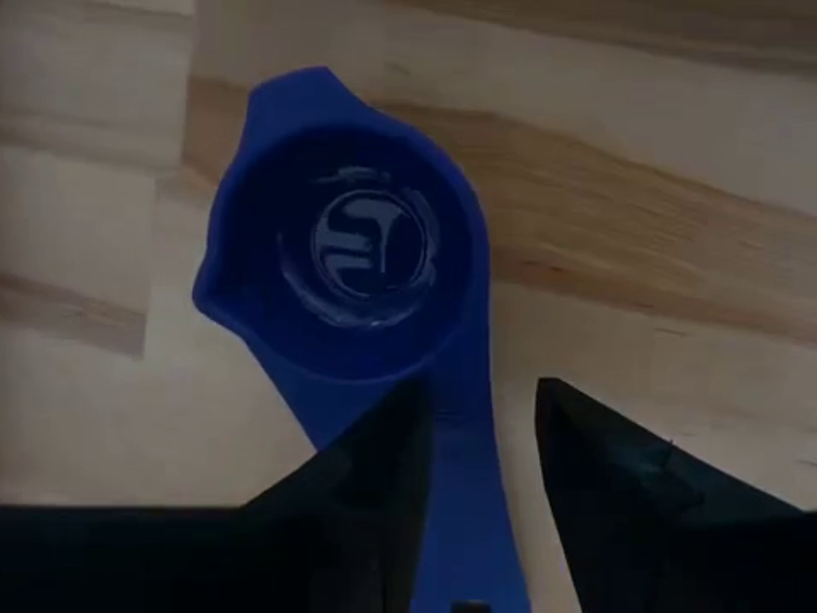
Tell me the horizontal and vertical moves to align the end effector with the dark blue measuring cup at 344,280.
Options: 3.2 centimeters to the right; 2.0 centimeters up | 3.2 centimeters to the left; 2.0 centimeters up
3.2 centimeters to the left; 2.0 centimeters up
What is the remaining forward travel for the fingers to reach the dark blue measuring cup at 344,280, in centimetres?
2.2 centimeters.
